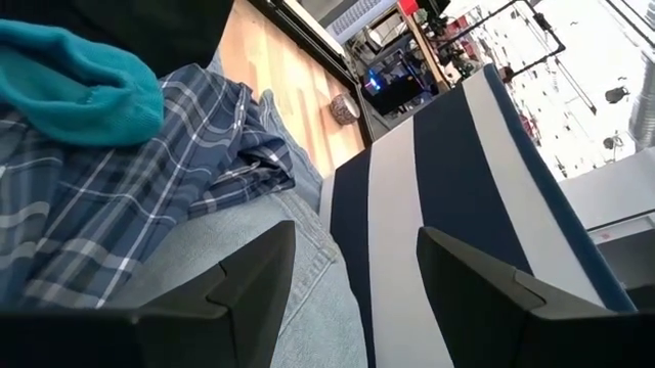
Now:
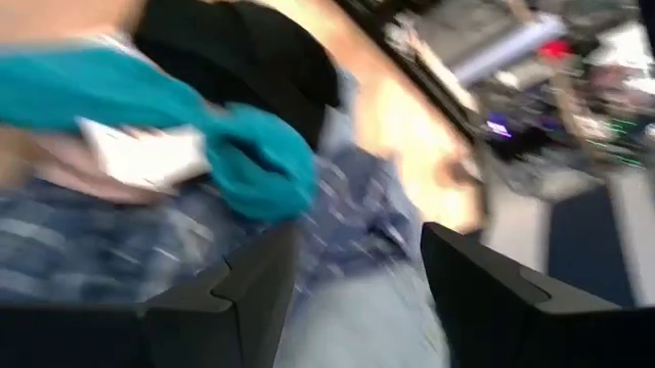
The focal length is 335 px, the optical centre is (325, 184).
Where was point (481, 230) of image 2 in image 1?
[363, 156]
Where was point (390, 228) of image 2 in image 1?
[264, 150]
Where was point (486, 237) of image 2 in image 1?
[366, 162]
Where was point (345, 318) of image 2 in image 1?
[227, 245]
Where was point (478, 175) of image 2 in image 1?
[357, 114]
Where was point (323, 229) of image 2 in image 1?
[181, 153]
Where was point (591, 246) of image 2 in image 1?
[449, 141]
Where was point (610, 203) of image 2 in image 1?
[459, 103]
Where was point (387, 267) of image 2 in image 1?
[270, 193]
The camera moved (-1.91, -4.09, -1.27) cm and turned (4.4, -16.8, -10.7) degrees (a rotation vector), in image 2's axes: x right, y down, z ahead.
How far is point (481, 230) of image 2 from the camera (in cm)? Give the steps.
Match in image 1: (363, 156)
Lens distortion: small
Corrected for the turn = (363, 156) rotated by (-4.4, 16.8, 10.7) degrees = (471, 198)
Shift in y = 198 - 230 = -32 px
Pixels from centre = 198 - 184 = 14 px
Depth = (focal length * move down - pixels from centre * move ahead) / shift = (335 * (-4.09) - 14 * (-1.27)) / (-32) = (-1370.15 - (-17.78)) / (-32) = -1352.37 / (-32) = 42.3 cm
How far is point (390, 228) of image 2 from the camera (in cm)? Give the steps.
Match in image 1: (264, 150)
Lens distortion: small
Corrected for the turn = (264, 150) rotated by (-4.4, 16.8, 10.7) degrees = (367, 175)
Shift in y = 175 - 228 = -53 px
Pixels from centre = 175 - 184 = -9 px
Depth = (focal length * move down - pixels from centre * move ahead) / shift = (335 * (-4.09) - (-9) * (-1.27)) / (-53) = (-1370.15 - 11.43) / (-53) = -1381.58 / (-53) = 26.1 cm
